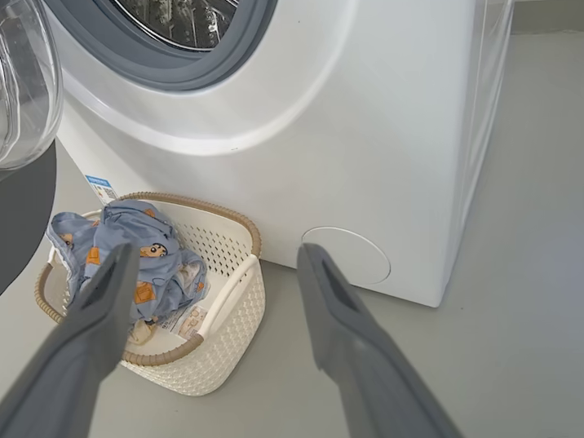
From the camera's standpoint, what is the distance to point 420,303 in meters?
0.50

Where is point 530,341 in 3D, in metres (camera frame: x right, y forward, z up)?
(0.240, 0.475, -0.124)

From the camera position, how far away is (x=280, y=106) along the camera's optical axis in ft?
1.23

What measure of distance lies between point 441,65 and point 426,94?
23 millimetres

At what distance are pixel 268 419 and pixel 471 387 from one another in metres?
0.21

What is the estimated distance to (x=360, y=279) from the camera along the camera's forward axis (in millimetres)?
510

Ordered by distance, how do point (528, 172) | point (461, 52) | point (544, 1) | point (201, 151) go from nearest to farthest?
point (461, 52) < point (201, 151) < point (528, 172) < point (544, 1)

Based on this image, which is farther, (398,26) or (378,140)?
(378,140)

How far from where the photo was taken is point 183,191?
53.6cm

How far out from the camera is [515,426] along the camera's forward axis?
0.42m

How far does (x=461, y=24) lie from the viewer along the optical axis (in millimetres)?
262

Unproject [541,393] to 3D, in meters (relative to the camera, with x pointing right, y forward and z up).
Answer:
(0.231, 0.438, -0.163)

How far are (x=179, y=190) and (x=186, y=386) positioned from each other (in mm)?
251

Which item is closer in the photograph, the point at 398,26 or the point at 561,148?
the point at 398,26

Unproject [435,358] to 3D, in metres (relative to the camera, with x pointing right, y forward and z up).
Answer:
(0.148, 0.474, -0.146)

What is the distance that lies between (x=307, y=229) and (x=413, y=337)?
166 mm

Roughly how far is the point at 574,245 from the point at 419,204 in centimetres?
27.7

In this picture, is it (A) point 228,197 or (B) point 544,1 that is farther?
(B) point 544,1

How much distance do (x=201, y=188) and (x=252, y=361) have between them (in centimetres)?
22.2

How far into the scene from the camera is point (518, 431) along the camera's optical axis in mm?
419

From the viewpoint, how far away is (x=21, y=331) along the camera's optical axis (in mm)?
578

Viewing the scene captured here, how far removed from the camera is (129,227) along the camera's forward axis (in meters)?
0.50

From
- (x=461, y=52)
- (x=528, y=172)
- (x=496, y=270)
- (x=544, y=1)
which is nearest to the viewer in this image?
(x=461, y=52)
